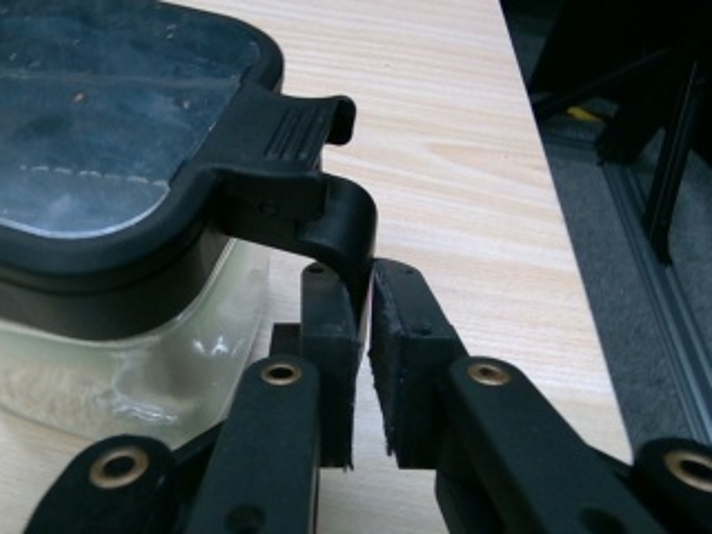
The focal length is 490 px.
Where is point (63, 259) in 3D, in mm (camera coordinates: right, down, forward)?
(-49, -1, 76)

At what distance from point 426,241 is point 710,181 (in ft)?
4.80

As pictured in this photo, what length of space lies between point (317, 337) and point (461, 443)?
0.03 m

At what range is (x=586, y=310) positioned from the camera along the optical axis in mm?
187

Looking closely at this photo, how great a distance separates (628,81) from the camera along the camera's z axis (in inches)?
48.66

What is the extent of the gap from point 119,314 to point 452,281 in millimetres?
127

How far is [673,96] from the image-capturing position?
1.18 metres

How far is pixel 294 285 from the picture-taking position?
0.17 m

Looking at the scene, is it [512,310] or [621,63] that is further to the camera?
[621,63]

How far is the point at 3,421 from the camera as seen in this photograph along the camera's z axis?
0.414 ft

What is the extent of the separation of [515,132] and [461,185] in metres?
0.06

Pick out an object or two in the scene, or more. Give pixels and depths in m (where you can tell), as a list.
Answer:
- metal rail (657, 277): 1.106 m
- black-rimmed lid (45, 123)
- black lid latch (312, 190)

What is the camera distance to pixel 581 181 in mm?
1275

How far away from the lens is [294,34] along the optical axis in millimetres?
281

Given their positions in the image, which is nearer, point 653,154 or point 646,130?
point 646,130

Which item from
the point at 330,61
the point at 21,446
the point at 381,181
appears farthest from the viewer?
the point at 330,61

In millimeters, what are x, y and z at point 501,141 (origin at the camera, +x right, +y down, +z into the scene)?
(72, -62, 246)

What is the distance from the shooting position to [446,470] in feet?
0.24
